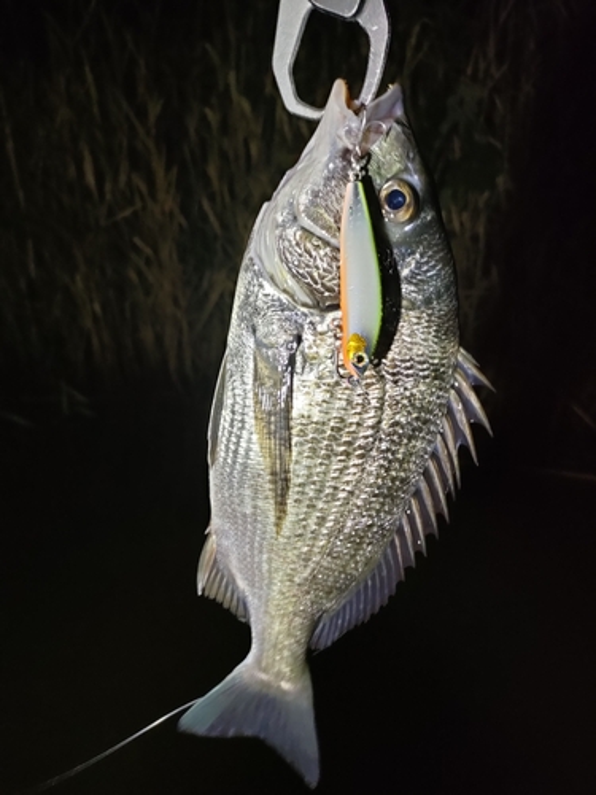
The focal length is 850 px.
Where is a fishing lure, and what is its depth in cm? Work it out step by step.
Pixel: (358, 282)
Endpoints: (356, 174), (359, 377)
Size in pixels = √((359 − 356)² + (377 − 174)²) = 203 px
Physical size ≈ 9.3 cm
Depth = focal length × physical size ÷ size in pixels = 850 × 9.3 ÷ 203 = 38.9 cm
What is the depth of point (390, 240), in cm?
42.4
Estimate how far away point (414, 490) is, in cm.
48.4
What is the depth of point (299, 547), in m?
0.493
